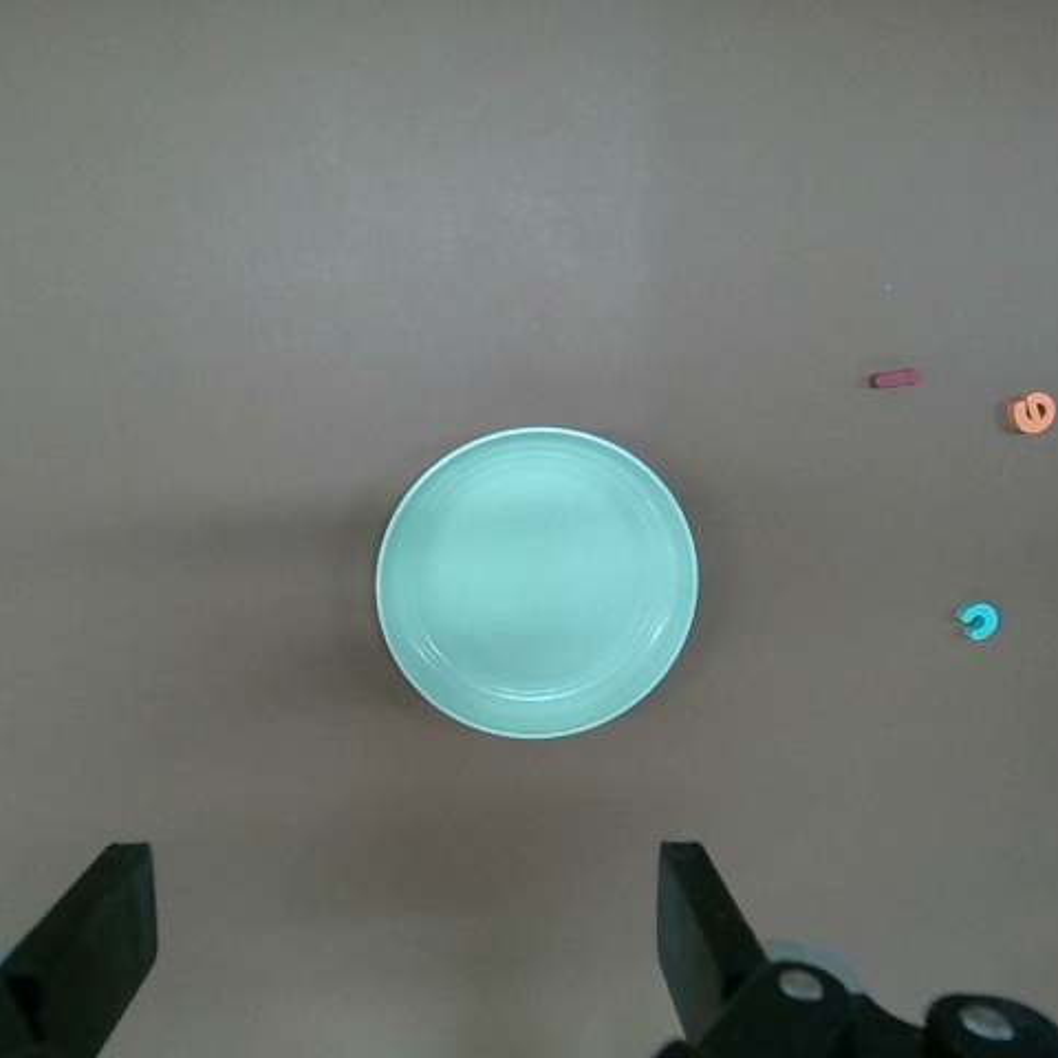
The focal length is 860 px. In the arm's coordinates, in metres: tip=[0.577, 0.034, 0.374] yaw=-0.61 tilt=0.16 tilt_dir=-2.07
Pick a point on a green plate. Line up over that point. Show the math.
Green plate: at (536, 583)
Going straight down, the gripper lands at: (434, 497)
Gap right in the image ≈ 0.062 m
Gap up in the image ≈ -0.059 m
Image right, in the arm's axes = (cos(yaw), sin(yaw)) = (cos(-0.61), sin(-0.61)) = (0.820, -0.573)
Image up, in the arm's axes = (-sin(yaw), cos(yaw)) = (0.573, 0.820)
Move = gap right × image right + gap up × image up = 0.062 × (0.820, -0.573) + (-0.059) × (0.573, 0.820) = (0.017, -0.084) m
Target = tip + move = (0.577, 0.034) + (0.017, -0.084) = (0.594, -0.050) m
Length of the move = √(0.017² + (-0.084)²) = 0.086 m
Lined up before the move (within 0.02 m)? 0.086 ≥ 0.02, so no
